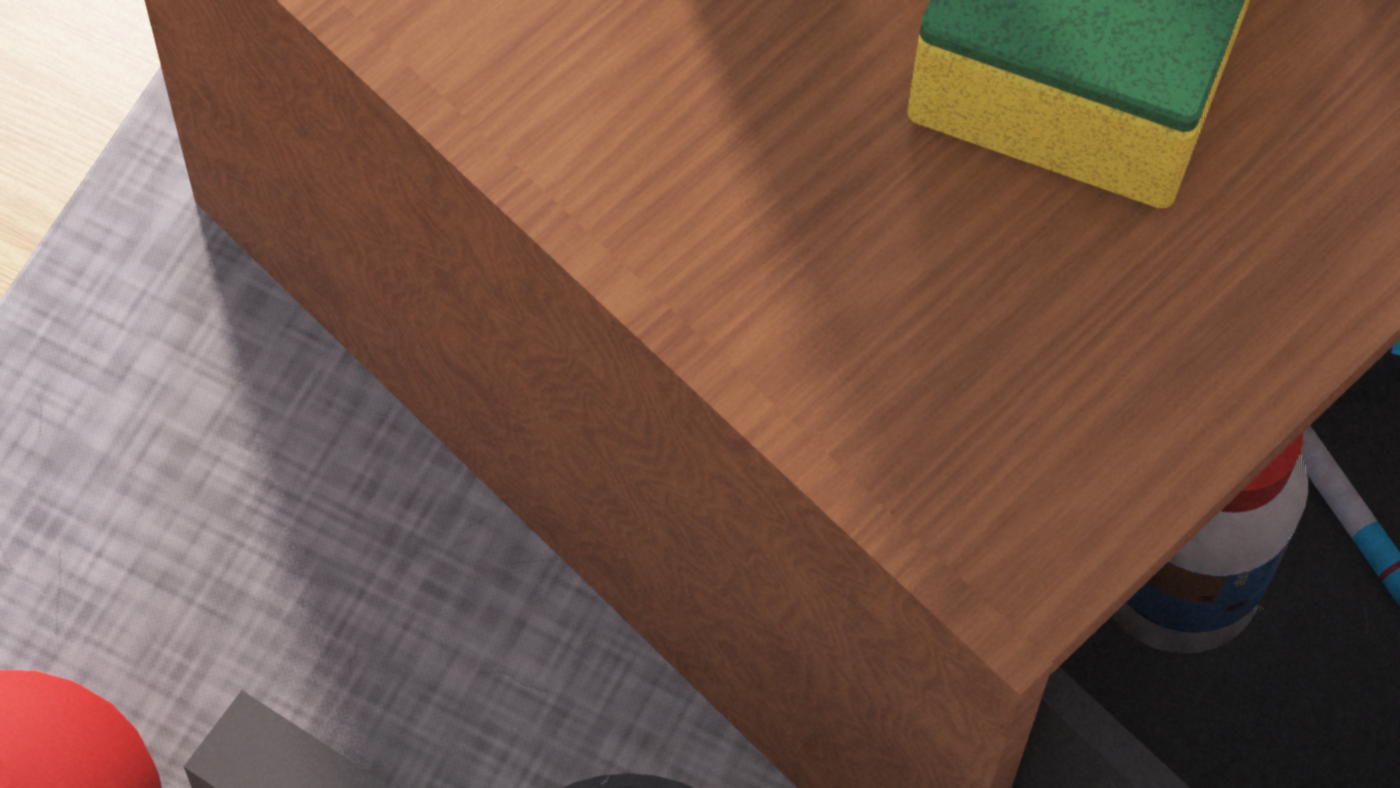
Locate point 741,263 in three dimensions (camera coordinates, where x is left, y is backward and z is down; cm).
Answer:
(-0.9, -69.9, -2.8)

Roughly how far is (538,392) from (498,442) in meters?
0.06

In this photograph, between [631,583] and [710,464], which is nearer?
[710,464]

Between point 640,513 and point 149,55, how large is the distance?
1029 millimetres

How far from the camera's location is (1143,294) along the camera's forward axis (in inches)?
27.48

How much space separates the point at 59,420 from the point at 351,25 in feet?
0.64

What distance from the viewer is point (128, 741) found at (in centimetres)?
78.2

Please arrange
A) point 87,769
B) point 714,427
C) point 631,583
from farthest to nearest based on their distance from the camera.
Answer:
1. point 631,583
2. point 87,769
3. point 714,427

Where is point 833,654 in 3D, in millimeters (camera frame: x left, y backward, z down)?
(-30, -734, 58)

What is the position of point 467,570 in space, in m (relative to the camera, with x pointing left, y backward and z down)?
(0.060, -0.854, 0.046)

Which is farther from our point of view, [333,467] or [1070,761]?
[333,467]

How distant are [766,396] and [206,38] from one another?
0.606 feet

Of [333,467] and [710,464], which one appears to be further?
[333,467]

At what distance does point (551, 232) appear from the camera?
0.70 m

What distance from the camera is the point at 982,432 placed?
0.68 meters

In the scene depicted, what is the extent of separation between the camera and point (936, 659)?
0.68 m

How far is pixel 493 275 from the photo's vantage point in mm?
738

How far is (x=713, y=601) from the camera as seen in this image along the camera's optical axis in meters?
0.78

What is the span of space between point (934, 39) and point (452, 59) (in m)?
0.11

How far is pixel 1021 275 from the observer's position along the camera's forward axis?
2.294ft

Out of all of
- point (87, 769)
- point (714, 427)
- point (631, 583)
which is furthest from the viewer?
point (631, 583)

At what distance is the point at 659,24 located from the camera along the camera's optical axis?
724mm

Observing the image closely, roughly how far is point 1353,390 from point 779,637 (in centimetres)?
19.4
